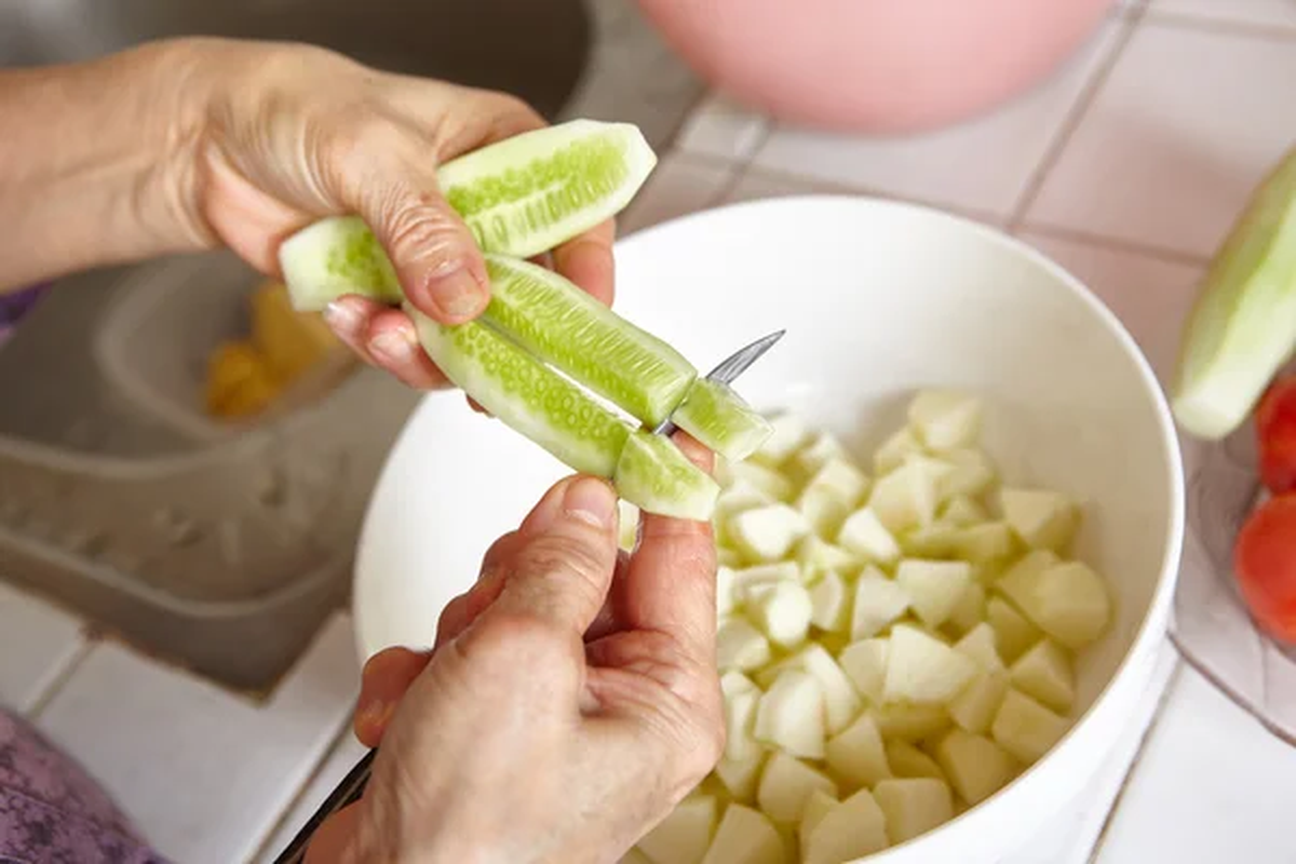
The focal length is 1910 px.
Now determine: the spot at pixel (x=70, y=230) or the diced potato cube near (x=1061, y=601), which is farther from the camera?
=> The spot at pixel (x=70, y=230).
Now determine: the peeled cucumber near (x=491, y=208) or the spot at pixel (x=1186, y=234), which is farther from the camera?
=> The spot at pixel (x=1186, y=234).
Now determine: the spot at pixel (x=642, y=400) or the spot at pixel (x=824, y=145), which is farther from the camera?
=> The spot at pixel (x=824, y=145).
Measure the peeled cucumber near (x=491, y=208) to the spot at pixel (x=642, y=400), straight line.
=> 0.10 m.
